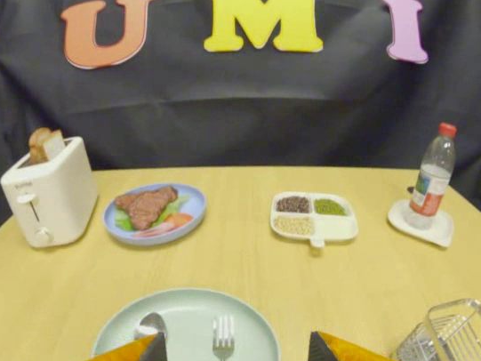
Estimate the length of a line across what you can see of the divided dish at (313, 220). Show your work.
True size: about 16.4 cm
Edge pixels: (269, 216), (358, 223)
Apparent size = sqrt((358 - 269)^2 + (223 - 216)^2) = 89 px
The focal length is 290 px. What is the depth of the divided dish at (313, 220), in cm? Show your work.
Depth = focal length * true size / apparent size = 290 * 16.4 / 89 = 53.4 cm
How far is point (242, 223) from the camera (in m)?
0.53
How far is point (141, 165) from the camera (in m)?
0.88
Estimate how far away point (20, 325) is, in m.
0.27
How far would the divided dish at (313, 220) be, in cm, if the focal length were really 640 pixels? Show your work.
Depth = focal length * true size / apparent size = 640 * 16.4 / 89 = 117.9 cm
